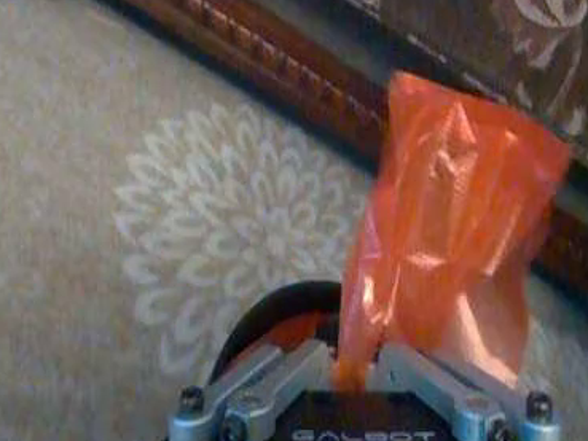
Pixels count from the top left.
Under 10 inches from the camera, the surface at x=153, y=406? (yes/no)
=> no
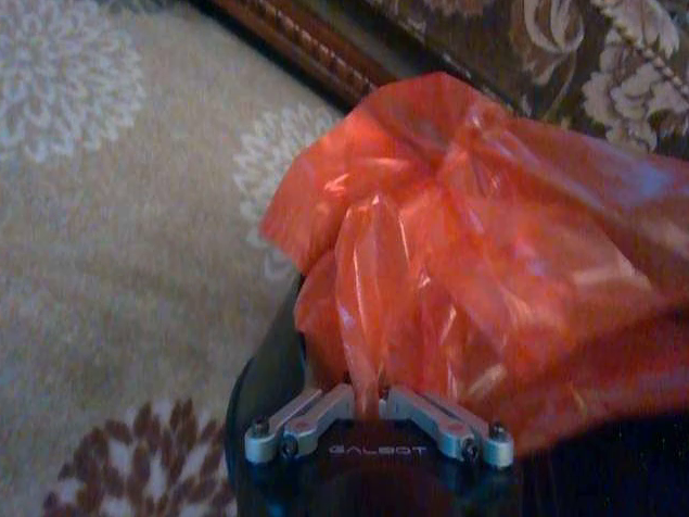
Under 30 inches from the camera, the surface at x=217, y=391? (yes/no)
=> yes
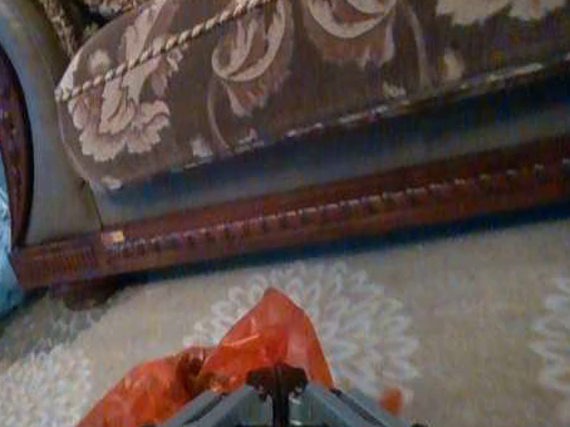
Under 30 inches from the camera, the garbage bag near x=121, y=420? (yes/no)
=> yes
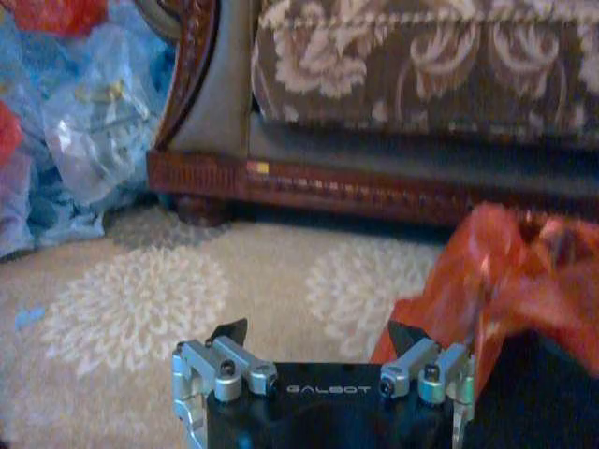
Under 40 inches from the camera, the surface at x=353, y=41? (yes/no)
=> yes
